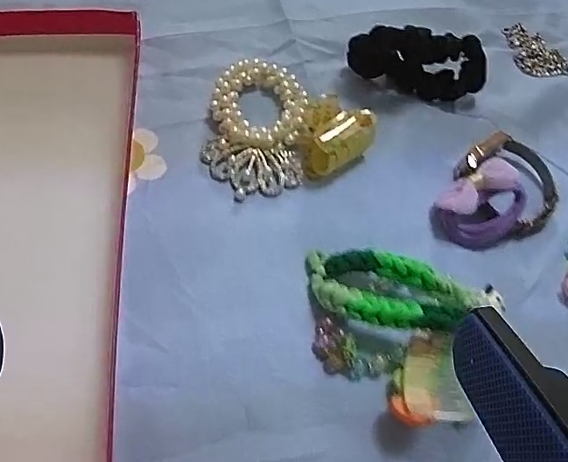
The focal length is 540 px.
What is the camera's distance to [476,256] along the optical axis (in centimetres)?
27.6

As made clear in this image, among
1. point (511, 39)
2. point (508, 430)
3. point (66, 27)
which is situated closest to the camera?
point (508, 430)

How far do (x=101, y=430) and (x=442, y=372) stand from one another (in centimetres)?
14.6

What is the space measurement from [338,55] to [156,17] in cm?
12.2

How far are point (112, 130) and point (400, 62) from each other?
0.172 meters

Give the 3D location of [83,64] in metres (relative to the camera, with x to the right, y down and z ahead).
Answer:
(-0.119, -0.098, 0.294)

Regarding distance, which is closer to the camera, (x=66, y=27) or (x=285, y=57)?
(x=66, y=27)

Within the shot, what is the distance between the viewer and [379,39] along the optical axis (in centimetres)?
29.5

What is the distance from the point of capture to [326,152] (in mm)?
273

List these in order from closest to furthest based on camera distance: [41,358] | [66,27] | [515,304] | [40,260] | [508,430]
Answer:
[508,430] → [41,358] → [40,260] → [515,304] → [66,27]

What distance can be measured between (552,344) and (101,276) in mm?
227

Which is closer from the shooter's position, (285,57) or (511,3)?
(285,57)

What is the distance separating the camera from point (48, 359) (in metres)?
0.212

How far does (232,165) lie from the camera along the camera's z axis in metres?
0.276

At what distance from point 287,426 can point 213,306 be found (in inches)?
2.49

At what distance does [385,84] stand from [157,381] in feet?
0.731

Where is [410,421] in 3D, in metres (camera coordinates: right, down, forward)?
(0.052, 0.077, 0.205)

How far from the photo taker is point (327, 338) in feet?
0.780

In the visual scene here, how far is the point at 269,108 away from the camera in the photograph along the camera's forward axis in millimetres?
305

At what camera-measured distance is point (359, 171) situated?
0.292m

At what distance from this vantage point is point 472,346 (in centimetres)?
10.8

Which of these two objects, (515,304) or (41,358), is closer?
(41,358)

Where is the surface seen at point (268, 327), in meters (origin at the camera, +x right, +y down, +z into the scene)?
(-0.007, 0.043, 0.240)
